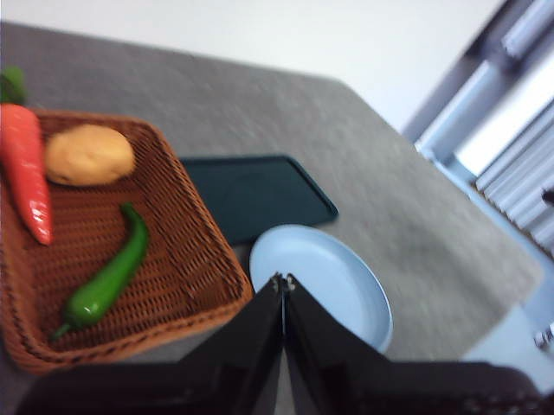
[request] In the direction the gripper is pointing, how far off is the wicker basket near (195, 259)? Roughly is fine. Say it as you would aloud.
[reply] Twenty-six centimetres
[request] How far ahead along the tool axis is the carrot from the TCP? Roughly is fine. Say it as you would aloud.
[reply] Twenty-five centimetres
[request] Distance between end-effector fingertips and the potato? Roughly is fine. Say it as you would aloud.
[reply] Thirty-six centimetres
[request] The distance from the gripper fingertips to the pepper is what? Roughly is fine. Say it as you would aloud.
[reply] Twenty-seven centimetres
